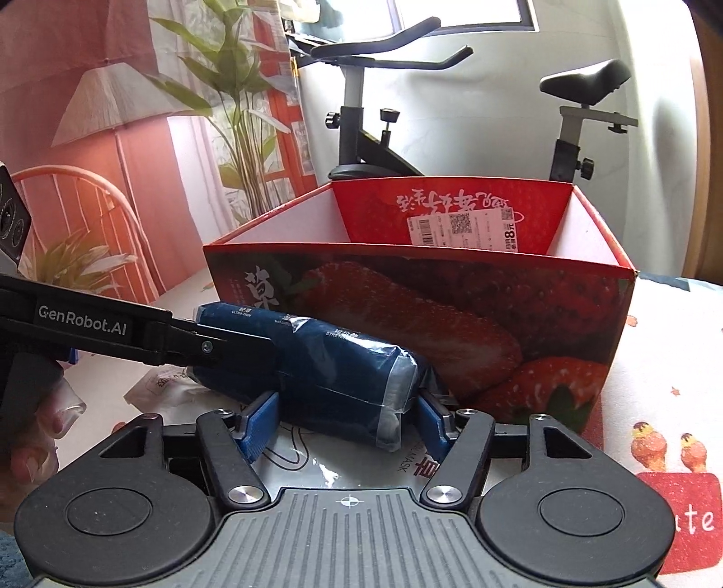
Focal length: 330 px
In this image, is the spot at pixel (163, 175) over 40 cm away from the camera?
Yes.
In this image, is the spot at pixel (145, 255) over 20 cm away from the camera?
Yes.
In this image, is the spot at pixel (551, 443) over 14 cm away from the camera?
No.
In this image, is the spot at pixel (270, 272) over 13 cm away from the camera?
Yes.
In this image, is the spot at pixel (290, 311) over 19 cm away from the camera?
Yes.
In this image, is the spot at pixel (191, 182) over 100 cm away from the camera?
No.
